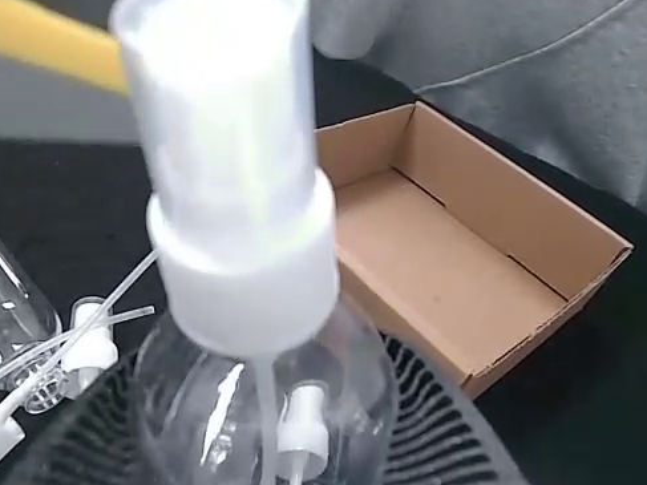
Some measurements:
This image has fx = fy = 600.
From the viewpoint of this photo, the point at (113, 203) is 30.4 cm away.
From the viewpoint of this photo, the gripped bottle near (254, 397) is 9.5 cm away.
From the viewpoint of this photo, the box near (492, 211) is 36.2 cm away.
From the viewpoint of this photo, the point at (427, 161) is 38.5 cm away.
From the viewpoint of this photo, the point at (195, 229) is 7.9 cm away.
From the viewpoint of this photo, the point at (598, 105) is 40.8 cm away.
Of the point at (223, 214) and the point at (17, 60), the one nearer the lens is the point at (223, 214).
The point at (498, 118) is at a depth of 45.1 cm.
